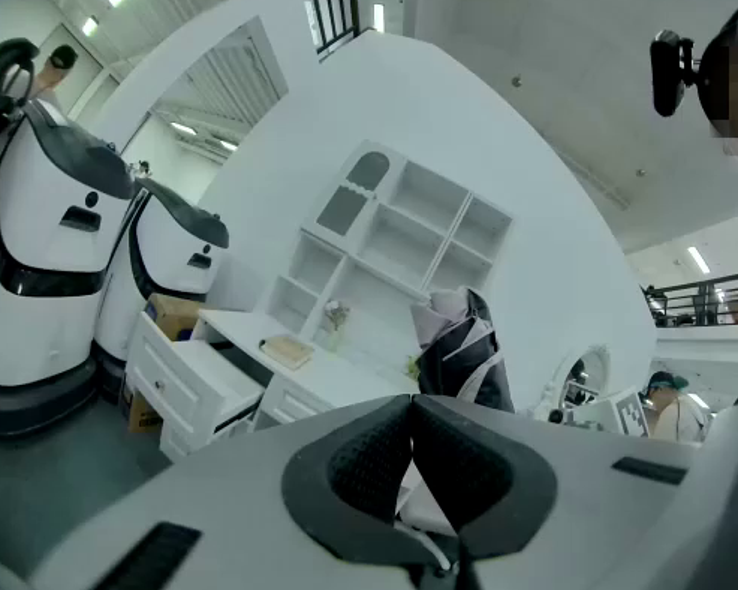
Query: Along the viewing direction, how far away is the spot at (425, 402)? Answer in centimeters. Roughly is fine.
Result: 10cm
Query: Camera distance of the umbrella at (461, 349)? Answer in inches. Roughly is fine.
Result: 7in
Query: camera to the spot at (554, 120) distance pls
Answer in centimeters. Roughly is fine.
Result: 235cm
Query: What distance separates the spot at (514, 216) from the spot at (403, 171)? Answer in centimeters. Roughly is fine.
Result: 72cm
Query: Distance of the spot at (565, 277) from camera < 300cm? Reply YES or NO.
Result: YES
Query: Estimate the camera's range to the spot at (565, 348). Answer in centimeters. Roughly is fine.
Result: 123cm
